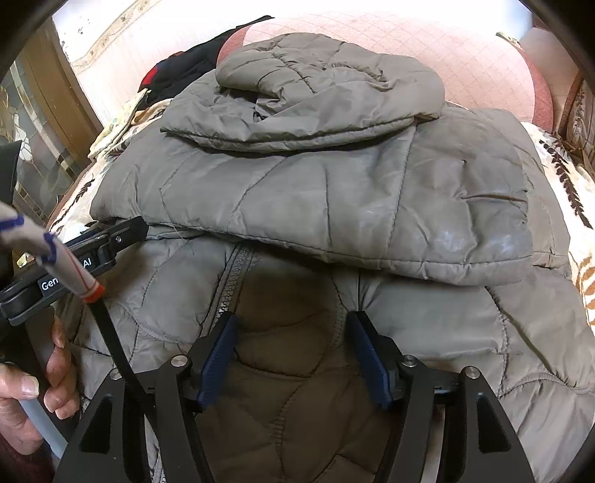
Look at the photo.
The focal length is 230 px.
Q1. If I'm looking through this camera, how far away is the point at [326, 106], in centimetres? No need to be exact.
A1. 11

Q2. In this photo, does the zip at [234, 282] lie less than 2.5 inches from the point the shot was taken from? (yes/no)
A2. no

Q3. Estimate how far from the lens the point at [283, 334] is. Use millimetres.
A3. 106

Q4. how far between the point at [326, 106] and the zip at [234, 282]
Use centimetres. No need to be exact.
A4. 11

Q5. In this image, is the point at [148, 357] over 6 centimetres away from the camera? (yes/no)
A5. yes

